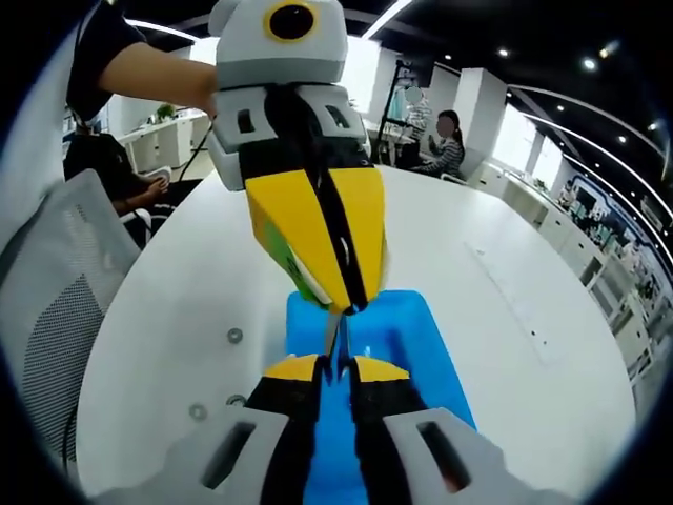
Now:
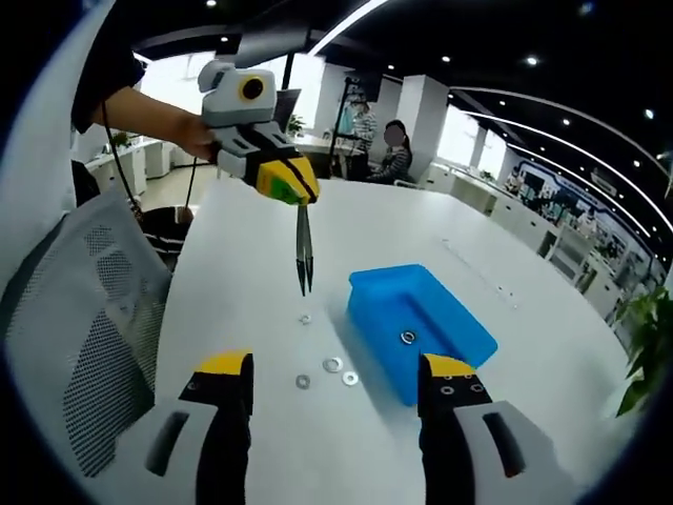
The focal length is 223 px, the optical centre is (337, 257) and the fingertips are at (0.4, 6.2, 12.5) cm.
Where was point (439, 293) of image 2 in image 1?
[429, 332]
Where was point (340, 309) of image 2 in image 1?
[282, 331]
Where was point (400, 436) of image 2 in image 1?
out of view
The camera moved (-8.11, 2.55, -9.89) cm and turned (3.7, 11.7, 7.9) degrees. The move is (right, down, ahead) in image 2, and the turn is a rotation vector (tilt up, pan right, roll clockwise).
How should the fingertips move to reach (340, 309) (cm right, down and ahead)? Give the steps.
Same point in image 1: (282, 331)
Lens distortion: small
With the camera's turn undone = (282, 331) rotated by (-3.7, -11.7, -7.9) degrees = (242, 364)
Shift in x = 242 - 340 = -98 px
Pixels from centre = 242 - 337 = -95 px
Depth = (focal length × move right - pixels from centre × move ahead) / shift = (223 × (-8.11) - (-95) × (-9.89)) / (-98) = (-1808.53 - 939.55) / (-98) = -2748.08 / (-98) = 28.0 cm
Right of the camera ≈ 0.3 cm
Down from the camera ≈ 6.8 cm
From the fingertips = (right, down, depth) - fingertips = (0.3, 6.8, 28.0) - (0.4, 6.2, 12.5) = (-0.1, 0.6, 15.5) cm
Would the fingertips close on that exact spot? no
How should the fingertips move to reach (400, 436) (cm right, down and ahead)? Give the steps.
Same point in image 1: out of view, so can't triangulate
Depth by eye ≈ 14.9 cm
Right of the camera ≈ 5.7 cm
Down from the camera ≈ 16.4 cm
From the fingertips = (right, down, depth) - fingertips = (5.7, 16.4, 14.9) - (0.4, 6.2, 12.5) = (5.3, 10.2, 2.4) cm
Would the fingertips close on that exact spot? no
